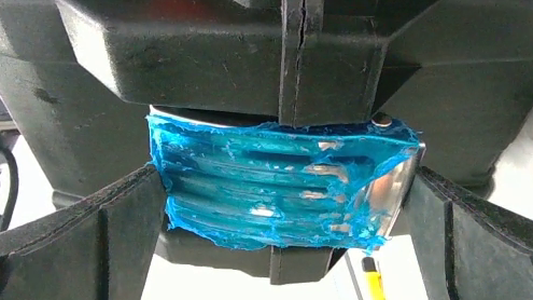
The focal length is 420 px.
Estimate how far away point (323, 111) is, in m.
0.12
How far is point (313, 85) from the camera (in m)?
0.11
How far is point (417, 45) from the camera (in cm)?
13.7
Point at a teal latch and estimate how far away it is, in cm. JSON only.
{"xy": [281, 183], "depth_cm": 13.5}
